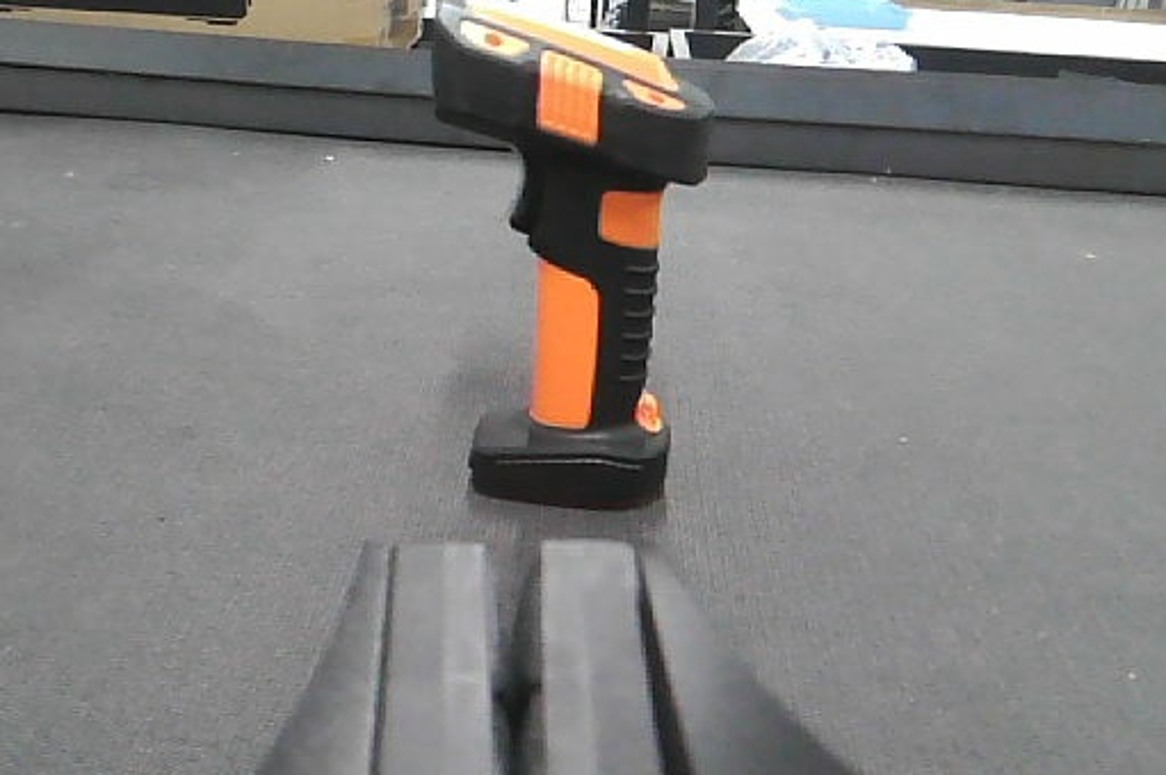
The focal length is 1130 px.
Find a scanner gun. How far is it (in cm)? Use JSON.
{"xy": [578, 245], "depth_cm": 40.8}
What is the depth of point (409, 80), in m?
0.920
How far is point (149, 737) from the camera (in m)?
0.321
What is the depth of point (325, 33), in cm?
95.7
